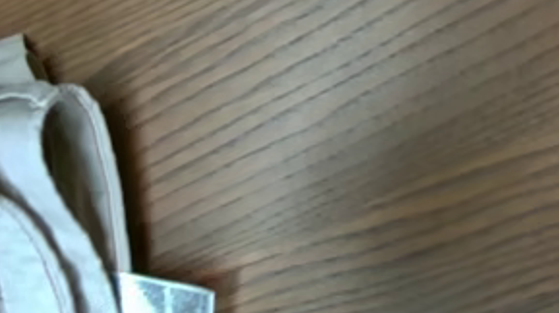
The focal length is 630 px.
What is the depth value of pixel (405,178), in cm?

31.1 cm

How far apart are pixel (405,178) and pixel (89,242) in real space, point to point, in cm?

16.2 cm

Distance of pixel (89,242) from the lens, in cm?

32.2 cm

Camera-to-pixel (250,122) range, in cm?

31.9 cm

